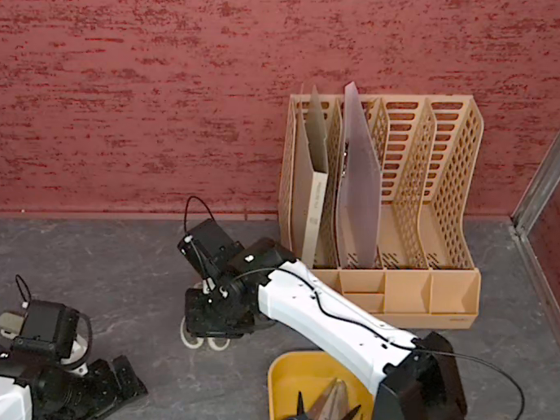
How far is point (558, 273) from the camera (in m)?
1.166
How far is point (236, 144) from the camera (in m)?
1.131
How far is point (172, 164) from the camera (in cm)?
117.4
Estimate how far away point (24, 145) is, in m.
1.130
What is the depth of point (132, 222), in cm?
124.6
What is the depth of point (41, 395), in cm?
62.5
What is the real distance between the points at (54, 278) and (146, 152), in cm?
30.3
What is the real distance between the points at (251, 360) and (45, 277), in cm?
43.1
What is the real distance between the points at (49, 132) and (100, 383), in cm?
55.3
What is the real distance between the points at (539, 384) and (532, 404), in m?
0.046
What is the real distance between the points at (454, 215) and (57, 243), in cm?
77.8
